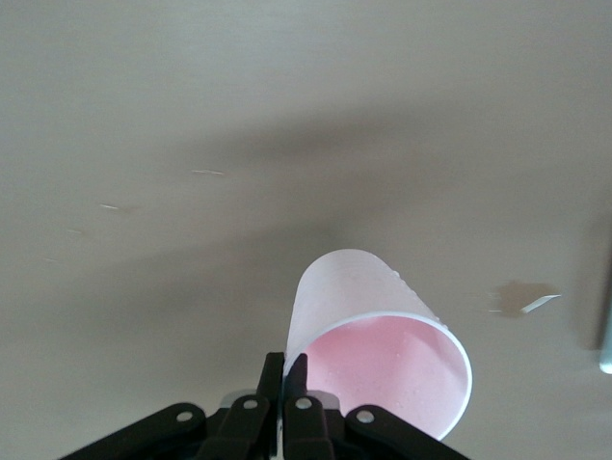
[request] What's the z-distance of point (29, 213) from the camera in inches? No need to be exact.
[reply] 13
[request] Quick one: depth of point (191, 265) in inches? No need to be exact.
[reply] 14
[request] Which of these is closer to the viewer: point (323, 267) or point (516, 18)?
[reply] point (323, 267)
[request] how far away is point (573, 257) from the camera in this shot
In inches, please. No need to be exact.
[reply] 14
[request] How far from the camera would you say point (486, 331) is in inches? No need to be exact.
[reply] 16
